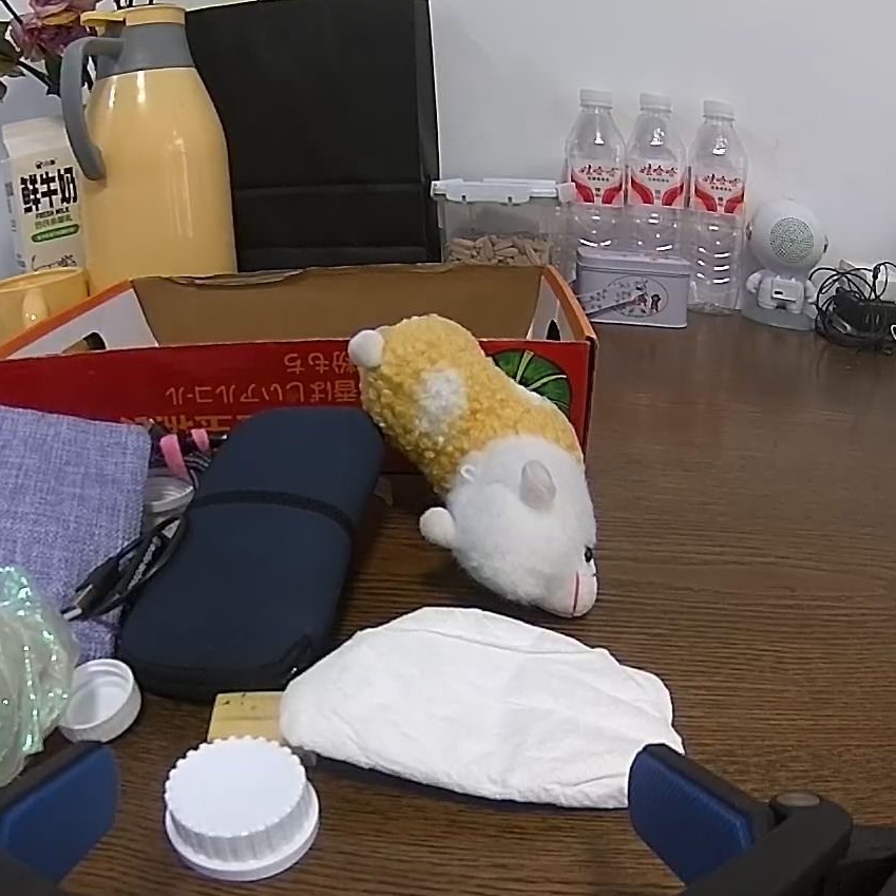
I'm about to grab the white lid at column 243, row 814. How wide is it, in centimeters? around 3.9 centimeters
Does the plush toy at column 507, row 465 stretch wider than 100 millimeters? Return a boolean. false
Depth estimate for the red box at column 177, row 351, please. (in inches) around 14.5 inches
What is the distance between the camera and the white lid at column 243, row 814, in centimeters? around 18.9 centimeters
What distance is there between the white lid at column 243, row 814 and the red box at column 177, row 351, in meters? around 0.252 meters
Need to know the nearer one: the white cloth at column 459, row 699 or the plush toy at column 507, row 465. the white cloth
